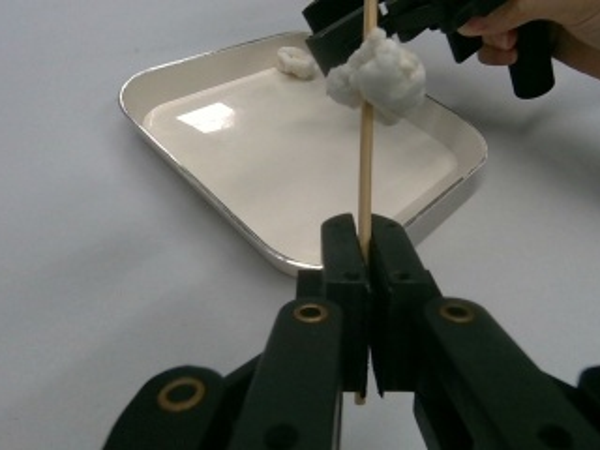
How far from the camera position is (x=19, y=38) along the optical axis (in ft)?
0.80

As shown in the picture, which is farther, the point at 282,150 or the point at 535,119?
the point at 535,119

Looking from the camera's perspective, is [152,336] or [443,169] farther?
[443,169]

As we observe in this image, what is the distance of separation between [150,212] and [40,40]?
15.6cm

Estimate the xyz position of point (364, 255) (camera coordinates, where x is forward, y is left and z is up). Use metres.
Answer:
(0.092, -0.015, -0.007)

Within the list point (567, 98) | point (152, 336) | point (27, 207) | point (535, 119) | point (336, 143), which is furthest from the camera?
point (567, 98)

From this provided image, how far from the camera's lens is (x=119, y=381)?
0.425 ft

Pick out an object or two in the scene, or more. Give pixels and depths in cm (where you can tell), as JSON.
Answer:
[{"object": "white tray", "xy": [278, 162], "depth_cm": 20.6}, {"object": "thin wooden skewer", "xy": [366, 169]}]

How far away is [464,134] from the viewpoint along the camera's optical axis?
227mm

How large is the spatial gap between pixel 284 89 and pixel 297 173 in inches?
2.91

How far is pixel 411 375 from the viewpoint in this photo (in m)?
0.07

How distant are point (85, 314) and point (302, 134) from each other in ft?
0.45

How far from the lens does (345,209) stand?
0.19 meters

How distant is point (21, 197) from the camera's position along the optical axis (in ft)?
0.56

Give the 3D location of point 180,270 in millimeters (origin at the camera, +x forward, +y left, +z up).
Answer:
(159, 46, -18)

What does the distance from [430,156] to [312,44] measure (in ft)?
0.29

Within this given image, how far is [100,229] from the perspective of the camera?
16.5cm

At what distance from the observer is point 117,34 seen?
0.26 m
